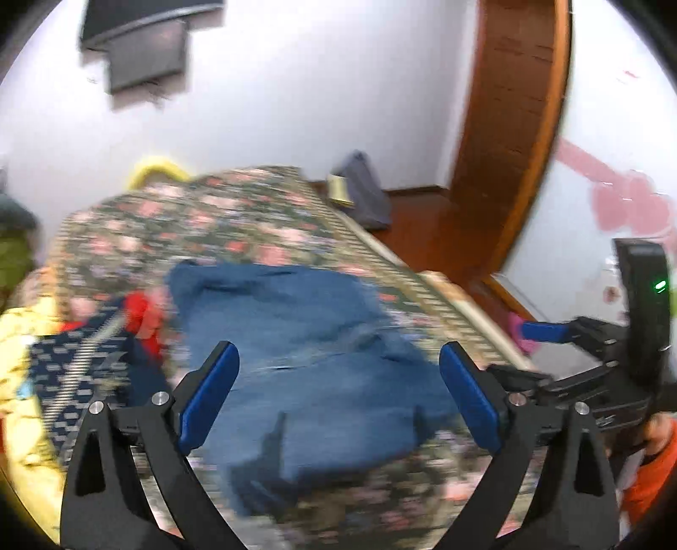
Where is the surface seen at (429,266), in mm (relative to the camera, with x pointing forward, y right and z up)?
(1347, 482, 37)

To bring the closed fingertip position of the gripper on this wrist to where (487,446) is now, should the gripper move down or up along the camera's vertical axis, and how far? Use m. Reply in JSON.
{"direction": "down", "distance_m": 0.020}

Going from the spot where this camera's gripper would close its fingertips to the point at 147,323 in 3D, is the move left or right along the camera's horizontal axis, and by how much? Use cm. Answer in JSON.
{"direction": "left", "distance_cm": 31.4}

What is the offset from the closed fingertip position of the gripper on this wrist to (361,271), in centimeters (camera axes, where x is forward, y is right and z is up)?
(35.4, 4.0, 3.7)

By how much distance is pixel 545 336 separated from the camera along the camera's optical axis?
17.4 centimetres

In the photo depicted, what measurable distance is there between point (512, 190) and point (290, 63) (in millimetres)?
1599

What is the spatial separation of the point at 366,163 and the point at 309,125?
1.351ft

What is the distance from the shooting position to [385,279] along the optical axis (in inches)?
17.98

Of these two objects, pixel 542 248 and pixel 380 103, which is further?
pixel 380 103

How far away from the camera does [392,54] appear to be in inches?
45.58

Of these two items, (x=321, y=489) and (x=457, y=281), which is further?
(x=457, y=281)

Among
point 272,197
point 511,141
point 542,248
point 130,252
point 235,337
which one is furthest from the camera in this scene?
point 511,141

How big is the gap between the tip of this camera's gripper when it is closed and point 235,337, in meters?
0.177

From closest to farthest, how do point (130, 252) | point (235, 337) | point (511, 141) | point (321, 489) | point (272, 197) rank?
1. point (321, 489)
2. point (235, 337)
3. point (130, 252)
4. point (272, 197)
5. point (511, 141)

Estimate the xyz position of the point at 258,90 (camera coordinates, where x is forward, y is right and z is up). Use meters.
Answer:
(1.019, -0.405, 0.911)

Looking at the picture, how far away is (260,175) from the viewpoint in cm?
65.5

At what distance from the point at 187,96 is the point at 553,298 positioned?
196.7cm

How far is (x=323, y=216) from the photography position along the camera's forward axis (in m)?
0.628

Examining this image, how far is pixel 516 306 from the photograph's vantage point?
108.2cm

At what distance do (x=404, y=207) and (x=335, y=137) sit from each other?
731mm

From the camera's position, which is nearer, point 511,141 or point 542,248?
point 542,248

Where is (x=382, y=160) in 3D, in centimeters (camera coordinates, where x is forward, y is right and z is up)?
(167.0, 29.8, 77.8)

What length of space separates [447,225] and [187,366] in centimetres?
180.6

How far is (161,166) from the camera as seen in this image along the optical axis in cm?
99.3

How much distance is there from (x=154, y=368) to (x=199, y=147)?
1.213m

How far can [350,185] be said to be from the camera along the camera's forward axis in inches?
56.74

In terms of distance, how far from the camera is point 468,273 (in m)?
1.331
